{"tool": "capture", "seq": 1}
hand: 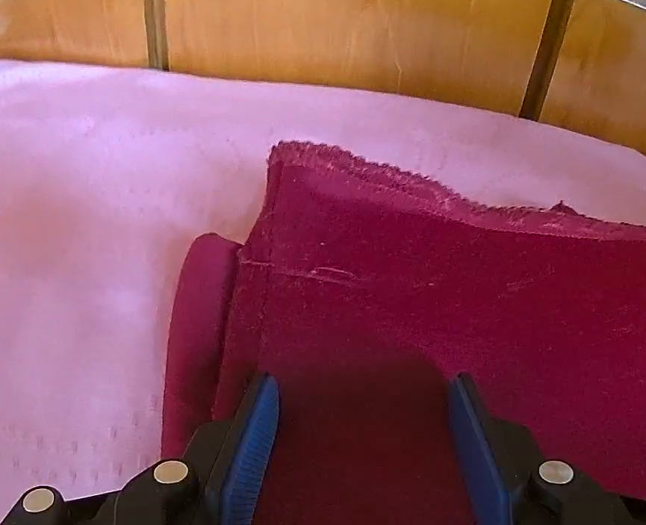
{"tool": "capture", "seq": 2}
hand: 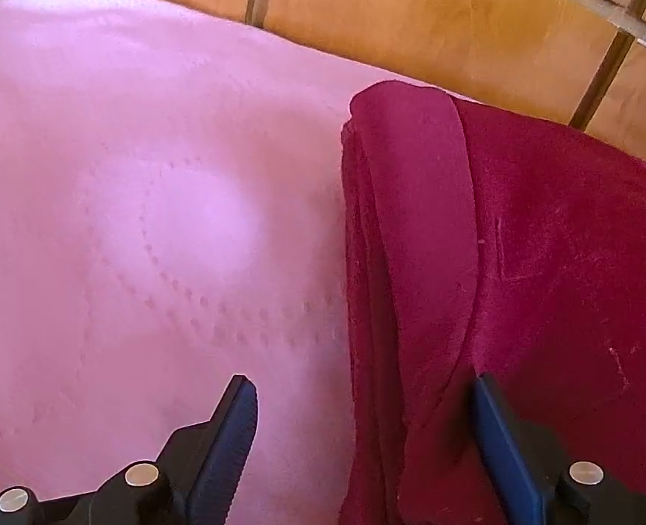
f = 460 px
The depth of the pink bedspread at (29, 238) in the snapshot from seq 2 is 18 centimetres.
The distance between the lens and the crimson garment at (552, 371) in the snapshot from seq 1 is 14 centimetres.
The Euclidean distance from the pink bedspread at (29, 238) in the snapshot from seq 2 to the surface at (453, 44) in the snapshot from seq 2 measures 44 centimetres.
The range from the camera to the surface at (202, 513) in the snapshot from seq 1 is 7 centimetres.
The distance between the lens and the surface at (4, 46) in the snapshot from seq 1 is 43 centimetres.
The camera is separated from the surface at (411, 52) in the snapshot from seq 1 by 40 centimetres.
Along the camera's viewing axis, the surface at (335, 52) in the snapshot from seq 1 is 42 centimetres out.
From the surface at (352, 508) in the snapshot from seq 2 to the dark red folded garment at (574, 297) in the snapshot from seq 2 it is 10 centimetres.
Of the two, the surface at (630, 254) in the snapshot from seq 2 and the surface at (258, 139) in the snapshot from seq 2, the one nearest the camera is the surface at (630, 254) in the snapshot from seq 2.
